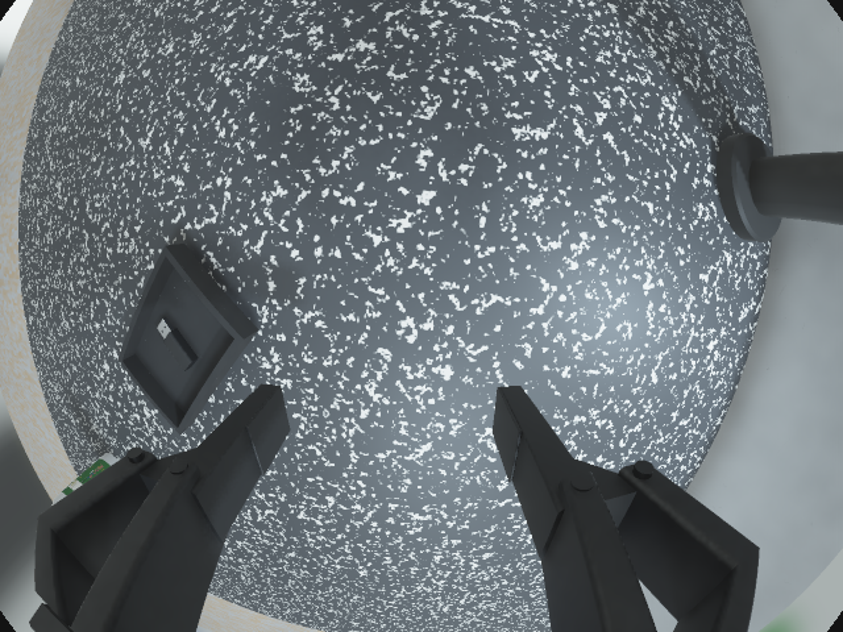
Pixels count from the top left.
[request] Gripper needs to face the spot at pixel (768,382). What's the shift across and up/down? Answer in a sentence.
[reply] Depth aside, aligning with the spot at pixel (768,382) needs a move of 0.34 metres to the right and 0.05 metres down.
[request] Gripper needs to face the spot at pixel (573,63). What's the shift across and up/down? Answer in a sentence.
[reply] Depth aside, aligning with the spot at pixel (573,63) needs a move of 0.11 metres to the right and 0.17 metres up.
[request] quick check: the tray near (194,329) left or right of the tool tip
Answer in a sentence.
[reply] To line up with the tray near (194,329), the gripper must shift left.
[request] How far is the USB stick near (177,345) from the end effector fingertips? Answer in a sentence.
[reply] From the fingertips, the distance to the USB stick near (177,345) comes to 0.18 metres.
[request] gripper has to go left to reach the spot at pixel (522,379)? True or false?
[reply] False.
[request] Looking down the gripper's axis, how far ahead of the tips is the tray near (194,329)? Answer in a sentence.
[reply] To be level with the tray near (194,329), the gripper must still advance 0.10 metres.
